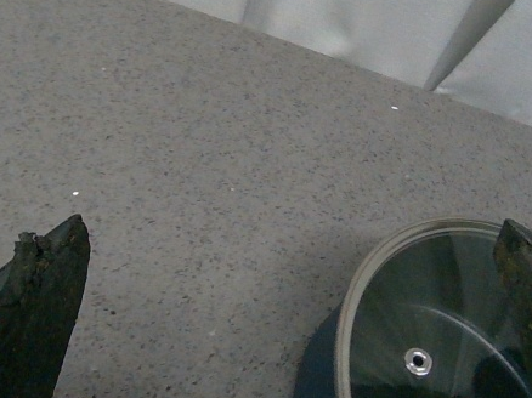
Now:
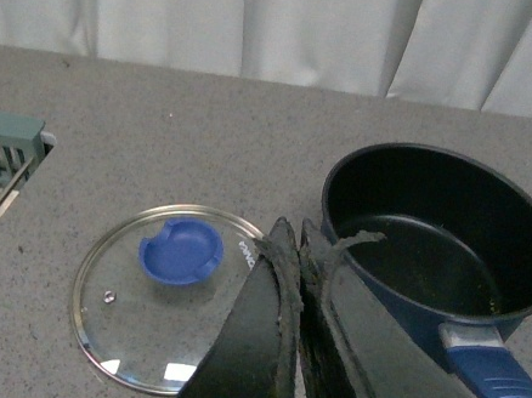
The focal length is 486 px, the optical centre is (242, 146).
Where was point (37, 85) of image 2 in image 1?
out of view
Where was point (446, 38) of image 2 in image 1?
out of view
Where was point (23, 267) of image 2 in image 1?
out of view
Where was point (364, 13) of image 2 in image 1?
out of view
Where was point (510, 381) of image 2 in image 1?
out of view
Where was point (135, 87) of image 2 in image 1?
[87, 17]
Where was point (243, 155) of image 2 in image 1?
[221, 159]
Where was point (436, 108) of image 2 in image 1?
[498, 121]
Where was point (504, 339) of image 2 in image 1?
out of view
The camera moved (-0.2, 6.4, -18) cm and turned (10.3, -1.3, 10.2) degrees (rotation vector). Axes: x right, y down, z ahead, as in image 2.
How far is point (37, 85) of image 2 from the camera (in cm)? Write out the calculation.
In image 1: out of view, so can't triangulate
Estimated depth ≈ 61.6 cm
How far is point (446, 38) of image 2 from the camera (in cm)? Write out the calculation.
In image 1: out of view, so can't triangulate
Estimated depth ≈ 57.6 cm
